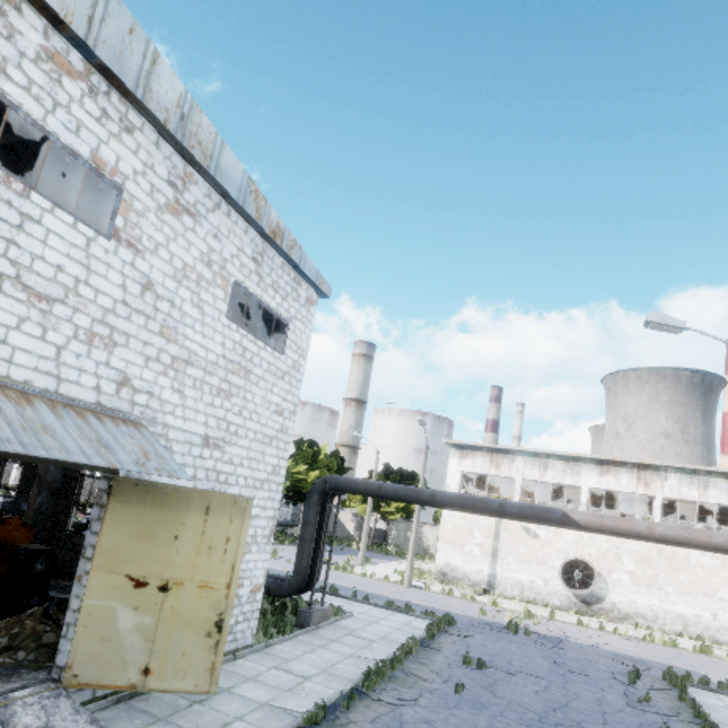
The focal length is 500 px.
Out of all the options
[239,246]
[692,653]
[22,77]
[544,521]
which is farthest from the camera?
[692,653]

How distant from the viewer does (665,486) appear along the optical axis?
30.8 m

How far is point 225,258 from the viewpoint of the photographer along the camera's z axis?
12.5 metres

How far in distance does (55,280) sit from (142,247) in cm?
205

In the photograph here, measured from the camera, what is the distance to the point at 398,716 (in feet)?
34.6

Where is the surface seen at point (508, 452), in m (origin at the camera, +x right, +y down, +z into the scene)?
(9.97, 6.25, 34.69)

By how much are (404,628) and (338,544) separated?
33.6 m

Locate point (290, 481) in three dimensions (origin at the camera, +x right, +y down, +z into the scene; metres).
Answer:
(-7.24, 11.61, 47.68)

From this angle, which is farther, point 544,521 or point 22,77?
point 544,521

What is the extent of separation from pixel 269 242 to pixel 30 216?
263 inches

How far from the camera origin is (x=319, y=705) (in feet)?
32.5

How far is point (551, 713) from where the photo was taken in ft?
40.7

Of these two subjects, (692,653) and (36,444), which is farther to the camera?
(692,653)

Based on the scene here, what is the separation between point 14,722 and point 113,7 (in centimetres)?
1180

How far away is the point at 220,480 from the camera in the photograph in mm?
12424

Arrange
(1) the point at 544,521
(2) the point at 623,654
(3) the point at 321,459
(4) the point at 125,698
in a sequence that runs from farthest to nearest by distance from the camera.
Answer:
(3) the point at 321,459 > (2) the point at 623,654 > (1) the point at 544,521 > (4) the point at 125,698

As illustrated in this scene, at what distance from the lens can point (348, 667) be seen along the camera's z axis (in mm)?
13244

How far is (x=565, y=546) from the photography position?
31.6 meters

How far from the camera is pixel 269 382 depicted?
47.2 ft

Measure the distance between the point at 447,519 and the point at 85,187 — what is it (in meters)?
29.3

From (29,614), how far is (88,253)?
26.1 feet

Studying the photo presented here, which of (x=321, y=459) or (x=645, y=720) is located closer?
(x=645, y=720)

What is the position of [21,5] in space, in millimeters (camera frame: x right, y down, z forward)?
(-5110, -5263, 7953)
